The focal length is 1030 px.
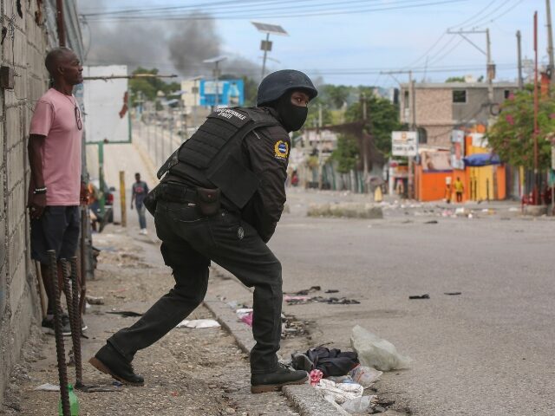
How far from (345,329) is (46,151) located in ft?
8.91

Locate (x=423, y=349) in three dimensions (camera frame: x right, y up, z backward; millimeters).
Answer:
(982, -953, -6902)

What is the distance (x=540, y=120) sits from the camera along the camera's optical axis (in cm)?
3381

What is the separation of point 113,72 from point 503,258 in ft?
38.5

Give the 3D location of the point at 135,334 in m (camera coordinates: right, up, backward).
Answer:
(-0.78, -0.70, -5.68)

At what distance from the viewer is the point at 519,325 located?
25.4 ft

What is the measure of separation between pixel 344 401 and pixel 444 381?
0.66 m

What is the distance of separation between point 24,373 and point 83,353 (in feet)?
3.11

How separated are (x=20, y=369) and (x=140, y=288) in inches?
233

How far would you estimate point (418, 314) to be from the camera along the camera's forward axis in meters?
8.66

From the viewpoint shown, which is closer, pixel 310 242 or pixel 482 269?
pixel 482 269

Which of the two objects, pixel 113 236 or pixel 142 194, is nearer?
pixel 113 236

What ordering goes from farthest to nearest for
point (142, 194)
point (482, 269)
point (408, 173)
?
1. point (408, 173)
2. point (142, 194)
3. point (482, 269)

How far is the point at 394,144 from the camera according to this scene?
71.6 m

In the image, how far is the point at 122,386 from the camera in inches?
223

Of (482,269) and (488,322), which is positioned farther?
(482,269)

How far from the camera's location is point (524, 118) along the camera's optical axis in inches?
1375

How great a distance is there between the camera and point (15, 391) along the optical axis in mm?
5332

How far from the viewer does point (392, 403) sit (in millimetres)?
5484

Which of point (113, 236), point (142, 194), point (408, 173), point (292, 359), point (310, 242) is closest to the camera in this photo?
point (292, 359)

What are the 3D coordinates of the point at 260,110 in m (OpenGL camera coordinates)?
(-0.09, 0.51, -5.40)

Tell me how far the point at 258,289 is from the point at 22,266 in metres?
2.15

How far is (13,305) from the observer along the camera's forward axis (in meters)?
5.92
